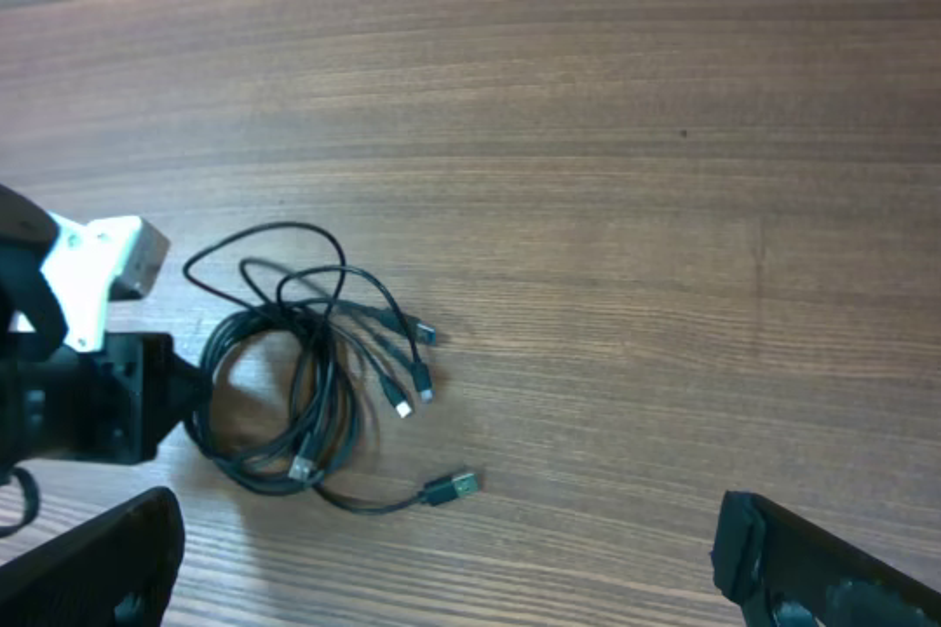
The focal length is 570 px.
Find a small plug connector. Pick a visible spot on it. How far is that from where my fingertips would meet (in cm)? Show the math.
Where the fingertips would meet: at (456, 519), depth ≈ 9.5 cm
Small plug connector: at (453, 486), depth ≈ 32.8 cm
Forward = object depth - fingertip depth = 32.8 - 9.5 = 23.3 cm
Right of the fingertips ≈ -0.2 cm
Down from the fingertips ≈ 6.6 cm
Total distance = sqrt(forward^2 + right^2 + down^2) = sqrt(23.3^2 + (-0.2)^2 + 6.6^2) = 24.2 cm
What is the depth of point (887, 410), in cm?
29.8
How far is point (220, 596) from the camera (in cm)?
33.6
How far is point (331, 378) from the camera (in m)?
0.370
